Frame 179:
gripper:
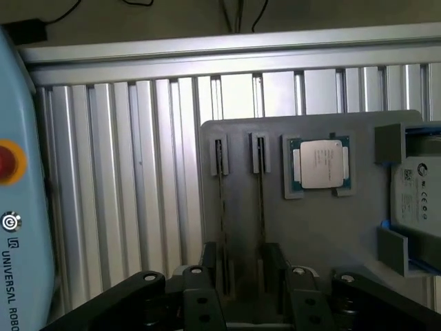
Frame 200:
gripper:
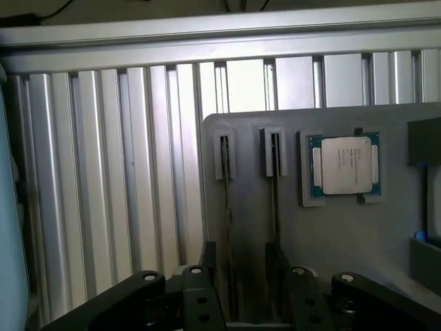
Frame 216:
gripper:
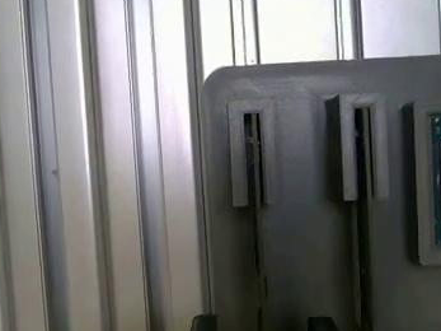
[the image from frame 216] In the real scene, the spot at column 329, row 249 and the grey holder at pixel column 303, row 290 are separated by 18 mm, point to point.
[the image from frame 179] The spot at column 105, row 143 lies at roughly 253 mm from the camera.
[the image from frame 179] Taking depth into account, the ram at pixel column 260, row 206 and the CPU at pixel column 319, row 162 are 65 mm apart.
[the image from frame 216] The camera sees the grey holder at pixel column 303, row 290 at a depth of 184 mm.
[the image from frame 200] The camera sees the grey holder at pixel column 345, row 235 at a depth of 215 mm.
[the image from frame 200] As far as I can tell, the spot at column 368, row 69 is 218 mm from the camera.
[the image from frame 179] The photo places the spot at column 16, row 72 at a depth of 211 mm.
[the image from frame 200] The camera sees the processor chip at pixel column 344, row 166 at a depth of 200 mm.
